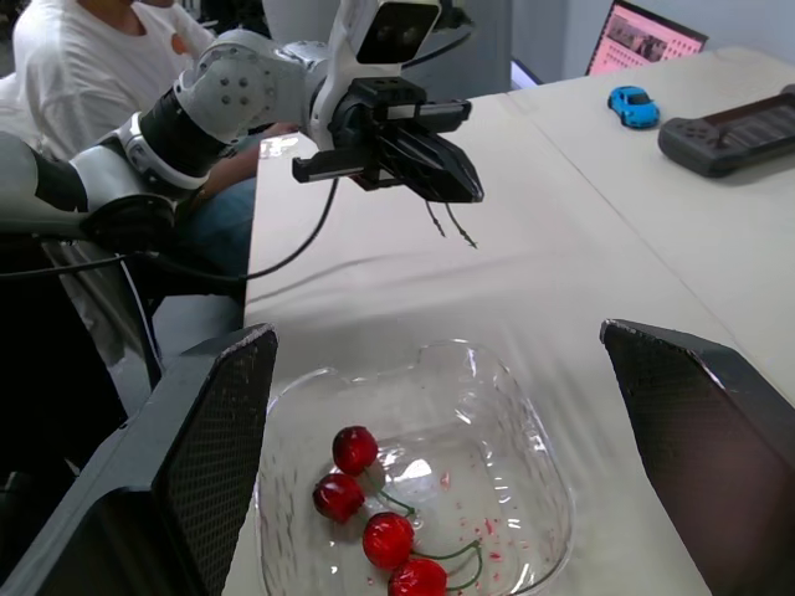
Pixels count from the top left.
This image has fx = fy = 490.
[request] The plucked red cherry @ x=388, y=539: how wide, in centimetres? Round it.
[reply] Close to 3 centimetres.
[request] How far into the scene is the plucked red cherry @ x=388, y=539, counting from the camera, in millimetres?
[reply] The plucked red cherry @ x=388, y=539 sits about 275 millimetres away.
